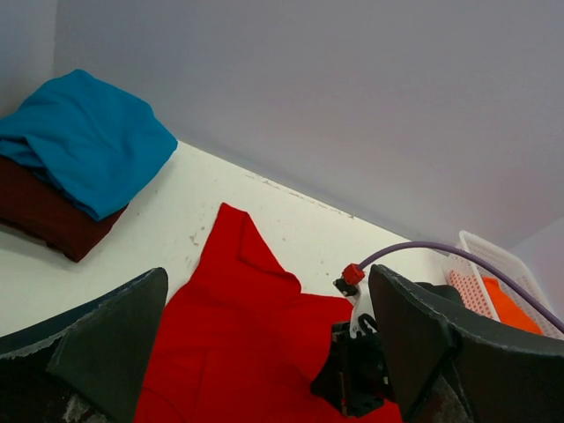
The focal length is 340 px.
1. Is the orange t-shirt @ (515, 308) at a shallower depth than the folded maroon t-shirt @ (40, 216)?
No.
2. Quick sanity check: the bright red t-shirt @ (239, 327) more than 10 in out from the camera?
Yes.
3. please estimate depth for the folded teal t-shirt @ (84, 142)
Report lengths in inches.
The camera is 18.6 in from the folded teal t-shirt @ (84, 142).
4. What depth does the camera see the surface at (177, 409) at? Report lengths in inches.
I'd estimate 15.6 in.
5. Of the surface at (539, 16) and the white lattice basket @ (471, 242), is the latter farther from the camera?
Yes.
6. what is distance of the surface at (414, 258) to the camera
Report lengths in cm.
Its depth is about 86.6 cm.
